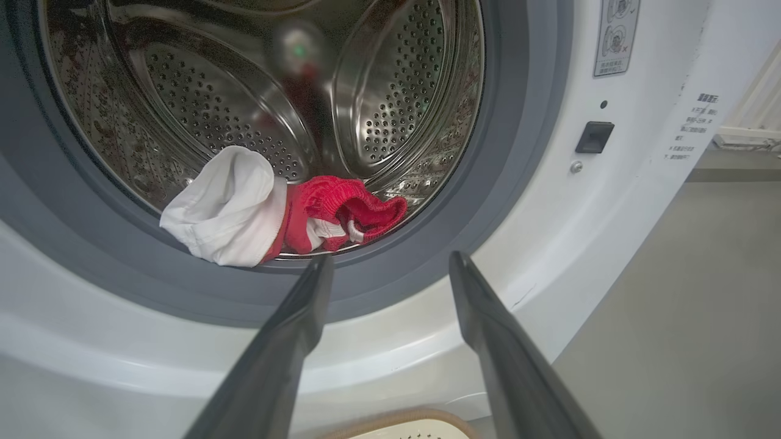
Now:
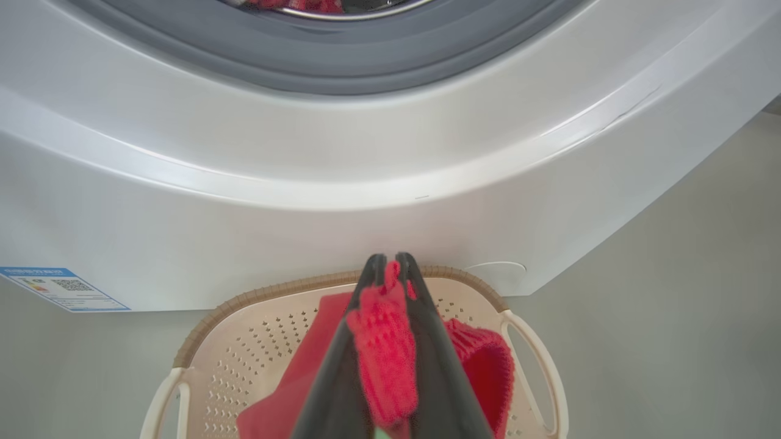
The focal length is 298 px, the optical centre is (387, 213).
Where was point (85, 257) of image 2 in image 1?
out of view
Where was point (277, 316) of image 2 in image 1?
out of view
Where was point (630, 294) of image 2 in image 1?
[614, 389]
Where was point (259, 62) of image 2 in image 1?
[276, 289]
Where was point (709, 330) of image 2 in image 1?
[696, 412]
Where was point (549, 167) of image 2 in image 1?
hidden
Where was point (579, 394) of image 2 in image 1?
out of view
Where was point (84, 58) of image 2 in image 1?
[162, 314]
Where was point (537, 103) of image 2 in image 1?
hidden
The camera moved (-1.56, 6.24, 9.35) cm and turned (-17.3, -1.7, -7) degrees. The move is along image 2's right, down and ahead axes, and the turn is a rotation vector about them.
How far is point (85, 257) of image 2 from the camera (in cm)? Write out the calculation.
In image 1: out of view, so can't triangulate
Depth by eye ≈ 24.5 cm
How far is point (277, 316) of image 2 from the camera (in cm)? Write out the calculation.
In image 1: out of view, so can't triangulate
Depth by eye ≈ 29.7 cm
